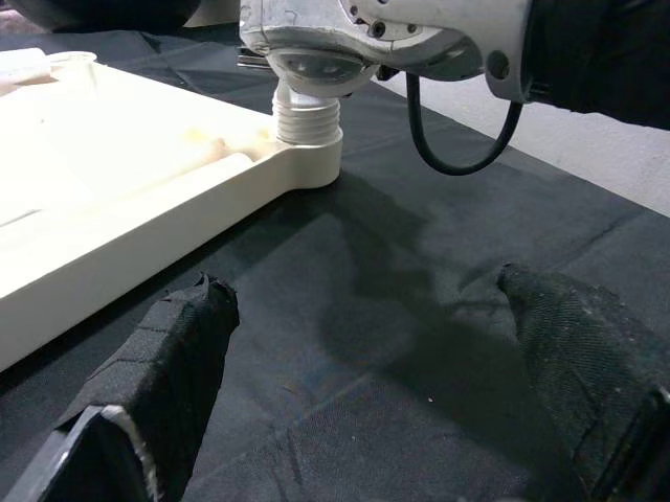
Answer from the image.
distance from camera to the surface at (296, 257) - 25.3 centimetres
which nearer the surface at (80, 266) vs the surface at (428, 249) - The surface at (80, 266)
the surface at (45, 199) distance to camera - 27.5 centimetres
the surface at (607, 380) depth from viewpoint - 6.9 centimetres
